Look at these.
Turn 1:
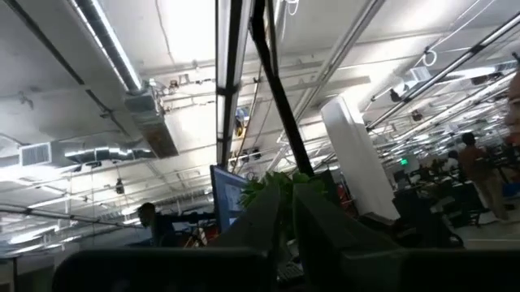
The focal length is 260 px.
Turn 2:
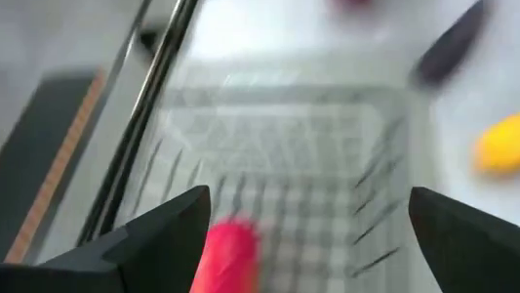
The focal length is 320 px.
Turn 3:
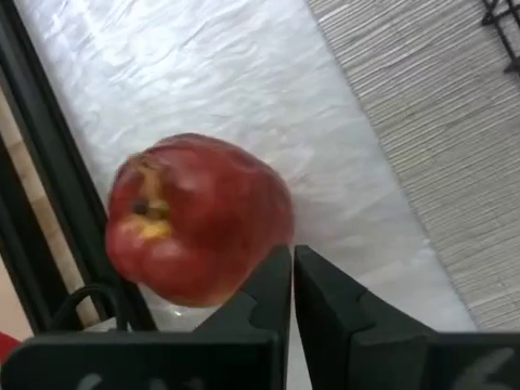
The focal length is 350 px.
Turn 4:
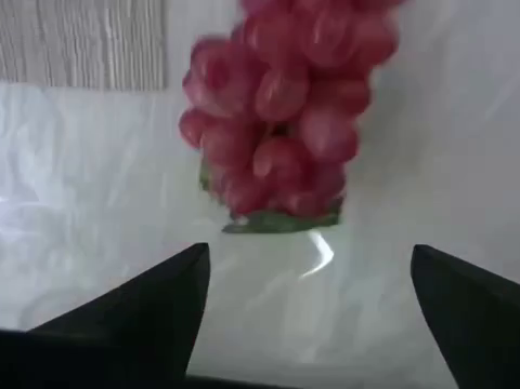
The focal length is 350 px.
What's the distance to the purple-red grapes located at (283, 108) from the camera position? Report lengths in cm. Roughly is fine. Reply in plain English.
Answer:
Maybe 10 centimetres.
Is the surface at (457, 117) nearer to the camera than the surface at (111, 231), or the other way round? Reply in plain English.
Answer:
Looks like the surface at (457, 117).
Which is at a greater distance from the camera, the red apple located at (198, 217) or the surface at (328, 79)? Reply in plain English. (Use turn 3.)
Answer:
I'd go with the surface at (328, 79).
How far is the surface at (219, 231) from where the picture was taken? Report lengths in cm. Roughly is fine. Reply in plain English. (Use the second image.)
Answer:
Looks like 28 centimetres.
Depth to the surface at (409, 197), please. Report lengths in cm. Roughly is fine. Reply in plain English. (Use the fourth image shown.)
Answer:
Somewhere near 16 centimetres.
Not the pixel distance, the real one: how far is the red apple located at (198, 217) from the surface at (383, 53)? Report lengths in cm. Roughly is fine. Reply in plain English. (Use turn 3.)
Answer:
Approximately 13 centimetres.
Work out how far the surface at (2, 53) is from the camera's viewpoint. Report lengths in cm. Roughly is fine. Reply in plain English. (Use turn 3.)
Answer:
Maybe 22 centimetres.
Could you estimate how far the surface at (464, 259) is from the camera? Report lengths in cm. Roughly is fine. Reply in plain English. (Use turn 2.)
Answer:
8 centimetres, roughly.
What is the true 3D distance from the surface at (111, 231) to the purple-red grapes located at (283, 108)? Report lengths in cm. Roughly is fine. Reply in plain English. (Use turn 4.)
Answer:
Straight line: 12 centimetres.
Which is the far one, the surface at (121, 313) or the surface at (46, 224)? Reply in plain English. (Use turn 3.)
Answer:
That's the surface at (46, 224).
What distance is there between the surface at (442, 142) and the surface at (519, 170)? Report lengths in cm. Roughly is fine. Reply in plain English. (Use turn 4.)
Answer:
About 4 centimetres apart.
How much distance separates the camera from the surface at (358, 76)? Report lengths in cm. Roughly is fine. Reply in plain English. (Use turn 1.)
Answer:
The depth is 321 centimetres.
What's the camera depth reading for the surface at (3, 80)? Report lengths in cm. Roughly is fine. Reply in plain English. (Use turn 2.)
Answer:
I'd say 226 centimetres.
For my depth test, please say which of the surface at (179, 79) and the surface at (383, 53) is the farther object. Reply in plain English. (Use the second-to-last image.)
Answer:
the surface at (179, 79)
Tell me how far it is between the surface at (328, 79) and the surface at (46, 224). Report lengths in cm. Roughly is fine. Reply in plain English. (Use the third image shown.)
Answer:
Close to 20 centimetres.
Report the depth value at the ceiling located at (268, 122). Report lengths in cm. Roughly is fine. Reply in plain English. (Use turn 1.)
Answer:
Around 346 centimetres.
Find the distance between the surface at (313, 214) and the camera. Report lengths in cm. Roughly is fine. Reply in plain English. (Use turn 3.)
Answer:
Depth: 19 centimetres.
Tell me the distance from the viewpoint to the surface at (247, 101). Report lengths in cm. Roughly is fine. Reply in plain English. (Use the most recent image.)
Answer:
Estimated at 10 centimetres.
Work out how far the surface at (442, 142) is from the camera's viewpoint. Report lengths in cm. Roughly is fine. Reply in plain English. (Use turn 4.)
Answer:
Its depth is about 15 centimetres.
